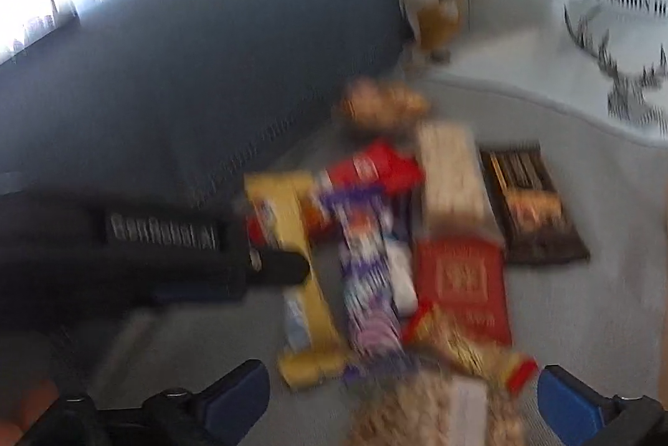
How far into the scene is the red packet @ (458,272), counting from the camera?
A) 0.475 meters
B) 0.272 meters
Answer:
B
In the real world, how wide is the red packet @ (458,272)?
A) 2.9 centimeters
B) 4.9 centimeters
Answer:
B
